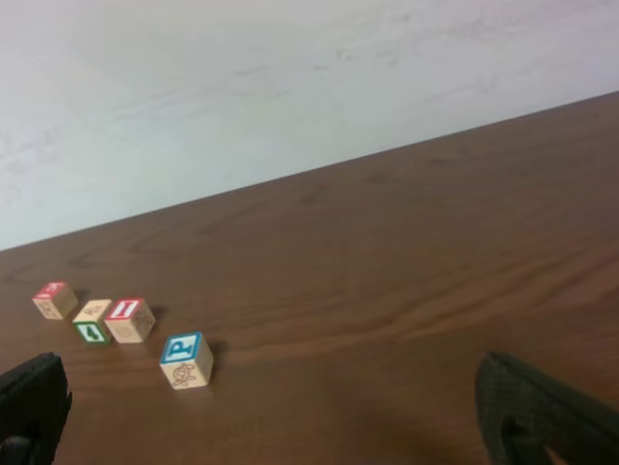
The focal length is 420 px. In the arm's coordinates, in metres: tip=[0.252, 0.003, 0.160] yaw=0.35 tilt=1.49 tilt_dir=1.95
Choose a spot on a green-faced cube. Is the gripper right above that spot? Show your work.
Green-faced cube: pixel (89, 322)
Where the gripper would land: below the picture
Offset right in the picture ≈ -0.219 m
Offset up in the picture ≈ 0.235 m
Picture right, in the arm's axes = (cos(yaw), sin(yaw)) = (cos(0.35), sin(0.35)) = (0.939, 0.343)
Picture up, in the arm's axes = (-sin(yaw), cos(yaw)) = (-0.343, 0.939)
Move = offset right × picture right + offset up × picture up = -0.219 × (0.939, 0.343) + 0.235 × (-0.343, 0.939) = (-0.286, 0.146) m
Target = tip + move = (0.252, 0.003) + (-0.286, 0.146) = (-0.034, 0.149) m
Distance to move = √((-0.286)² + 0.146²) = 0.321 m
Lined up (within 0.02 m)? 0.321 ≥ 0.02, so no
